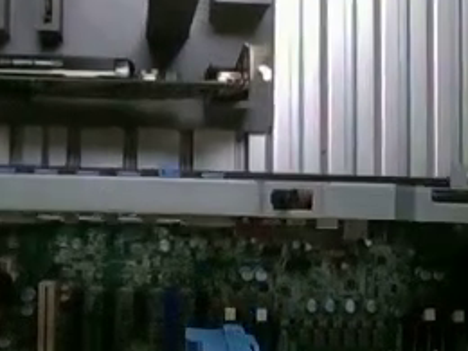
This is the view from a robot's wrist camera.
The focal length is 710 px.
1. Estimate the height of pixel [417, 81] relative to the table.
0.0 cm
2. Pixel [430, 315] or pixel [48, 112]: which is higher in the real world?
pixel [430, 315]
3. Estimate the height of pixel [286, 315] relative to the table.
2.2 cm
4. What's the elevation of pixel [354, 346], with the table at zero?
2.2 cm
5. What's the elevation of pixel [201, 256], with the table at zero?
2.0 cm
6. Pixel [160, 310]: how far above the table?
2.0 cm
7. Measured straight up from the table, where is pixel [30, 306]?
2.6 cm
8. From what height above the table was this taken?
49.6 cm
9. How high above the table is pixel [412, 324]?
2.4 cm
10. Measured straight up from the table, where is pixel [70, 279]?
2.0 cm
